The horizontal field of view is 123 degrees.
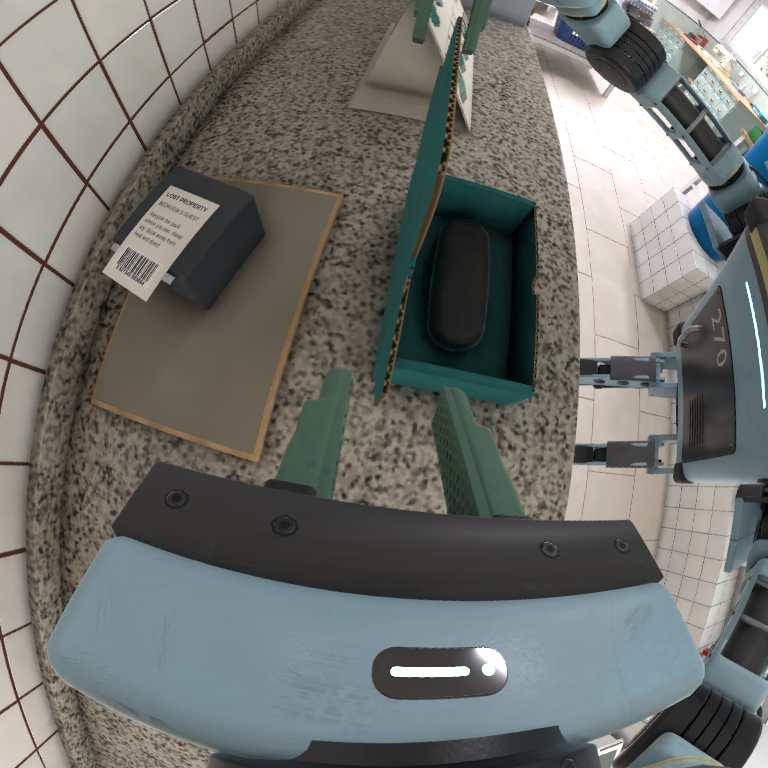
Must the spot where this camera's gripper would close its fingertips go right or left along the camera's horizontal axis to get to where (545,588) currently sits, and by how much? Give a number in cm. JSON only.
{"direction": "right", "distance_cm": 2.4}

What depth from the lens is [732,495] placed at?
0.924 m

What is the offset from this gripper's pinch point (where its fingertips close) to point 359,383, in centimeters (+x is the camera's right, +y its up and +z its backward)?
(-2.9, 0.7, -20.5)

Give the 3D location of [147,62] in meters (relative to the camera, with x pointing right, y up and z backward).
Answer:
(-0.299, 0.406, -0.244)

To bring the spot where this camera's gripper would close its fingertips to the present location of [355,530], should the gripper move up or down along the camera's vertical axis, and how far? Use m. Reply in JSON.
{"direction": "down", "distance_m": 0.019}

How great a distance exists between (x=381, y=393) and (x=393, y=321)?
0.136 feet

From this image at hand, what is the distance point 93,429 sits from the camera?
313 mm

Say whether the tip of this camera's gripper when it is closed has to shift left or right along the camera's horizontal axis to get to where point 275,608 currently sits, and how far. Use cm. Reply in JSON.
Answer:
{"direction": "left", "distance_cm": 1.9}

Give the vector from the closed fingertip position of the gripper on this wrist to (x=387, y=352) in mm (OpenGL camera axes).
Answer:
(-2, 23, -40)

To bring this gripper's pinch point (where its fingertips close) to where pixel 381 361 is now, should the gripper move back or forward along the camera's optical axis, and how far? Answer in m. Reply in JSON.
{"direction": "forward", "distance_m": 0.082}

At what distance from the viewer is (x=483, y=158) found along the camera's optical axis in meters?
0.440

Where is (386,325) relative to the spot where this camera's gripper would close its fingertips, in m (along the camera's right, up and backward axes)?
(-0.002, 0.049, -0.109)

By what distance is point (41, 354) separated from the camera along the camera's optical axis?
25.9cm

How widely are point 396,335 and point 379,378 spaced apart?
5.4 cm

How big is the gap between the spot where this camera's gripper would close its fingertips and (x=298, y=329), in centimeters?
23.7

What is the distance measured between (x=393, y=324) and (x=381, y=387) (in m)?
0.034

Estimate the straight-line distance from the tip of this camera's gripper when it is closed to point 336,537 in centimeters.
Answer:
9.9

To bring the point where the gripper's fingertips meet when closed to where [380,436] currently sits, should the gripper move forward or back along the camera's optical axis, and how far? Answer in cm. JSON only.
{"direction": "forward", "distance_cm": 19.7}

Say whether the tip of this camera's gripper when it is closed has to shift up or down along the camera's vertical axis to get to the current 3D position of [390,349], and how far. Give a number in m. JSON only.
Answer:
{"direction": "up", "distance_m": 0.023}

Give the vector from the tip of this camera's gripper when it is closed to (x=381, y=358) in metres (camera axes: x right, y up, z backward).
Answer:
(-0.006, 0.023, -0.089)
